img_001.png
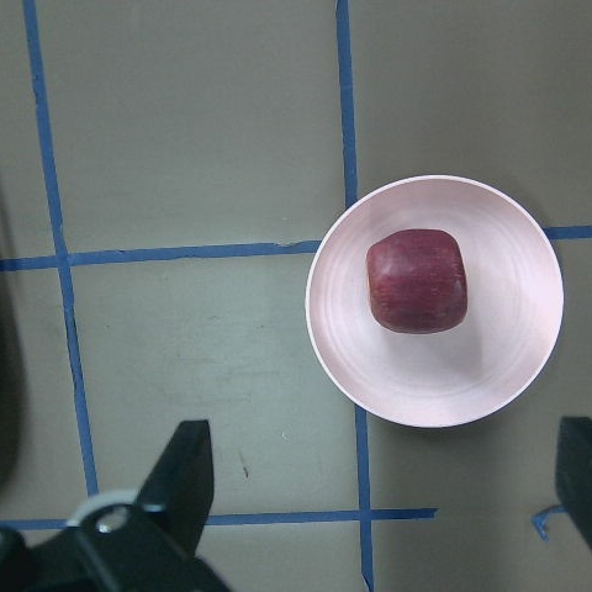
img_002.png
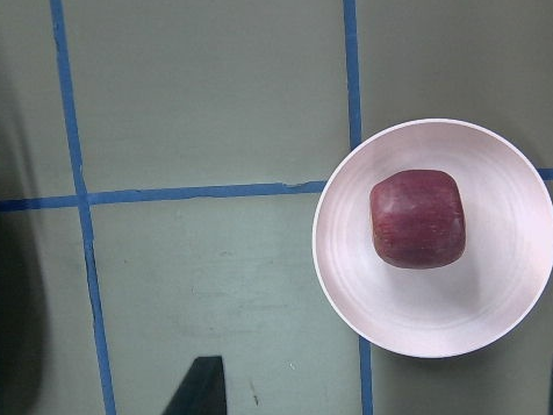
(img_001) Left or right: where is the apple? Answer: right
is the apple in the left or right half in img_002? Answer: right
